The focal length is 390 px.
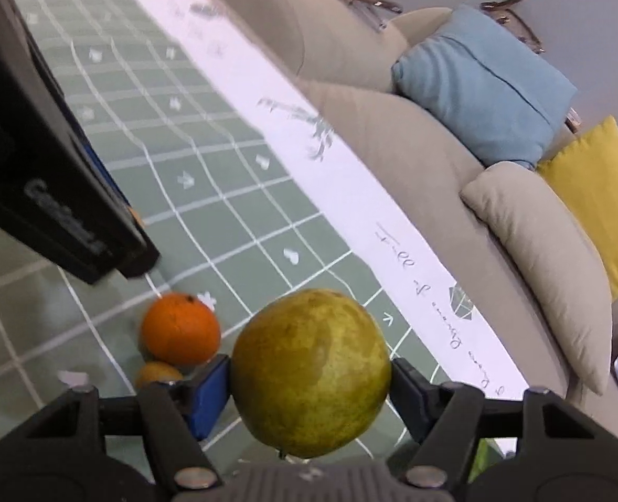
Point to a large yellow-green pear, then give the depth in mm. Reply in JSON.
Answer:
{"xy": [309, 373], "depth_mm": 113}

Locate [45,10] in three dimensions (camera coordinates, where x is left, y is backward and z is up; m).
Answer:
(0.302, -0.312, 0.283)

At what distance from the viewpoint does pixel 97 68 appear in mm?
311

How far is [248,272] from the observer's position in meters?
0.29

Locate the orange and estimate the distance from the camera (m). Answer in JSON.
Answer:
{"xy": [180, 335], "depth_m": 0.189}

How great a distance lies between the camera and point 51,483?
4.5 centimetres

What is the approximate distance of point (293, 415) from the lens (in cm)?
11.1

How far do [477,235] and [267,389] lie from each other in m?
0.56

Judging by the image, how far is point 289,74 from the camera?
0.58m

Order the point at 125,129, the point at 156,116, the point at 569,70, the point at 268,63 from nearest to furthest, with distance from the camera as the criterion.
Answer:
the point at 125,129
the point at 156,116
the point at 268,63
the point at 569,70

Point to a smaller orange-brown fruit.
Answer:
(158,373)

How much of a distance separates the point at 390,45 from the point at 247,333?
0.94m

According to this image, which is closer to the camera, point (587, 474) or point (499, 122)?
point (587, 474)

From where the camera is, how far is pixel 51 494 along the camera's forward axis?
1.67 inches

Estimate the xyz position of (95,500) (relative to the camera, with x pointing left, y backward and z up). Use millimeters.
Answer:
(33, -44, -37)

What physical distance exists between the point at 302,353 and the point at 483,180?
617 mm

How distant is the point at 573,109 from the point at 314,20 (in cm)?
90.8

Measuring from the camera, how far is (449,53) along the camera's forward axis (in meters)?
0.87

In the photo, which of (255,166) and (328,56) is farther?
(328,56)

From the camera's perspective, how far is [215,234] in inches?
11.28
